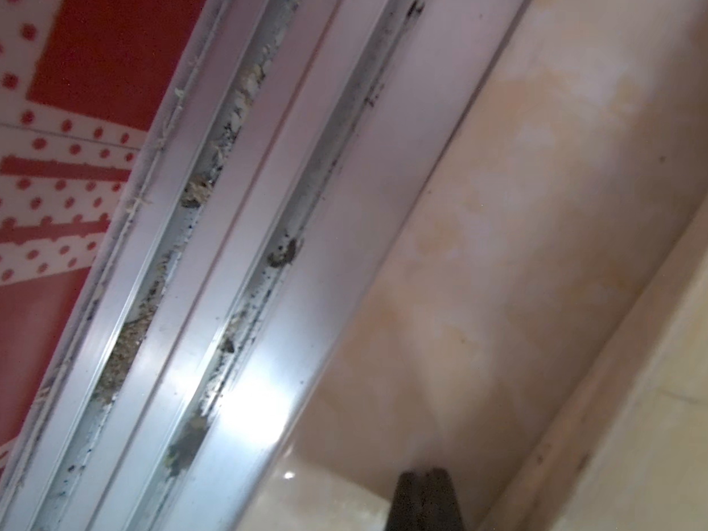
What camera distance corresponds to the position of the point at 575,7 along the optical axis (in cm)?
7.2

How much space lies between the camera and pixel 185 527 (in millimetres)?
124

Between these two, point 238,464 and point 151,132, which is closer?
point 238,464

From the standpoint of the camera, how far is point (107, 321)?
0.507 ft

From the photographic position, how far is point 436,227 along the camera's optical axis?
0.083 metres

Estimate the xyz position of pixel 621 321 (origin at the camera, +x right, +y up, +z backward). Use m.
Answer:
(0.062, -0.012, -0.080)

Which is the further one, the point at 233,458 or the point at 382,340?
the point at 233,458

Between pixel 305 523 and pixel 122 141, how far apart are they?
115mm

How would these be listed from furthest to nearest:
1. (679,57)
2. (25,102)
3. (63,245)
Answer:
1. (63,245)
2. (25,102)
3. (679,57)

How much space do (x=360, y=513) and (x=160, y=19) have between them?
0.439 ft

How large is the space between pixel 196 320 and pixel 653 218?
0.118 m

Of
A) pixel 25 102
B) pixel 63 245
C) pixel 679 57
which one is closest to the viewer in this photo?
pixel 679 57

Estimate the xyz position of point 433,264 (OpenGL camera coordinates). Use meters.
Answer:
(0.018, 0.000, -0.085)

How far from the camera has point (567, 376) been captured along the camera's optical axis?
8.4cm

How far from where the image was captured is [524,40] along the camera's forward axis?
0.246 feet

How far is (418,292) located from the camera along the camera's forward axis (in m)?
0.086

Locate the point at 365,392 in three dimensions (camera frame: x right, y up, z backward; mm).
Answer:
(3, -28, -91)

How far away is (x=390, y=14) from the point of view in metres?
0.098

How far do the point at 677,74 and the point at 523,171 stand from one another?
0.120ft

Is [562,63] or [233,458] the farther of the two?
[233,458]

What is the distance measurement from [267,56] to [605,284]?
4.68 inches

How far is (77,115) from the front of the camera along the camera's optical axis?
111 mm

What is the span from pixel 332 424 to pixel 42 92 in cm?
9.6
